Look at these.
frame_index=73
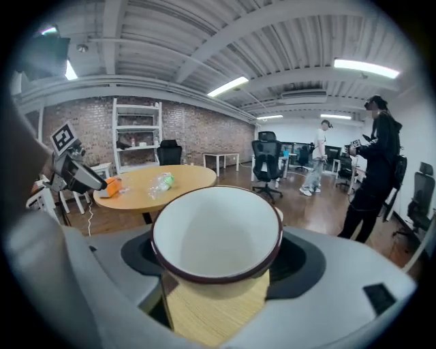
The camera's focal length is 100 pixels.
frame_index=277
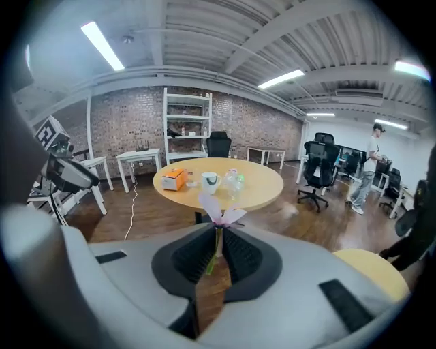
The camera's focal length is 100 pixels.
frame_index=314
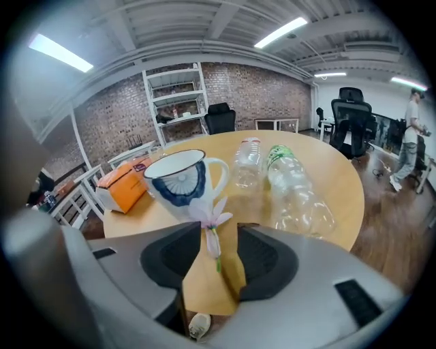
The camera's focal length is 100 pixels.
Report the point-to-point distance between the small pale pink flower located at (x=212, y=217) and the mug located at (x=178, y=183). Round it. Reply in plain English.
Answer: Around 7 cm.
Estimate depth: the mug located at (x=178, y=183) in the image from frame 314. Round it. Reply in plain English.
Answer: Roughly 9 cm.
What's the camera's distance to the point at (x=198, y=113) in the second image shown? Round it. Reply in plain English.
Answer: It's 258 cm away.
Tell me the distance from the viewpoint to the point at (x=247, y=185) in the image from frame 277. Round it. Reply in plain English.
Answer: Looks like 58 cm.
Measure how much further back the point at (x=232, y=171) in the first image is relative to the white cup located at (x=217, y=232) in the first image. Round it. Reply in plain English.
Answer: 392 cm behind.
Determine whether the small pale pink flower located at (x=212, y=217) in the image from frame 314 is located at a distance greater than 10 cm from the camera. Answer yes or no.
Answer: yes
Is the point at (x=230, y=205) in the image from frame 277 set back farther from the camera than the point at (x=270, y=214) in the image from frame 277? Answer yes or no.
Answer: no
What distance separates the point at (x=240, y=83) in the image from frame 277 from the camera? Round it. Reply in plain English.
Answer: Close to 234 cm.
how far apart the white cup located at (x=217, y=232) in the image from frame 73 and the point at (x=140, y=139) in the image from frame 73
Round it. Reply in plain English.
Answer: I get 309 cm.
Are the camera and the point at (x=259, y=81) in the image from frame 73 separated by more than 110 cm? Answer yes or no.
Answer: yes
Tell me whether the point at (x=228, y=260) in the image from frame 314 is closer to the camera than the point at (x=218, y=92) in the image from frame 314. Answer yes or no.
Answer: yes
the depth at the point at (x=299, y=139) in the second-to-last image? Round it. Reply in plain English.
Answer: 482 cm.
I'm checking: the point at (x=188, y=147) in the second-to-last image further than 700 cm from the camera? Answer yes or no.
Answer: no
